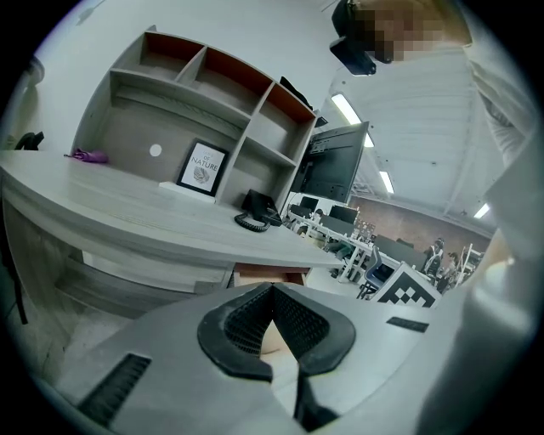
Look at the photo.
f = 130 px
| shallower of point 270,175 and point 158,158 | Point 158,158 |
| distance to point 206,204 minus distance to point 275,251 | 5.8 inches |
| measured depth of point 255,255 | 6.9 inches |
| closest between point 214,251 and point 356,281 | Point 214,251 |
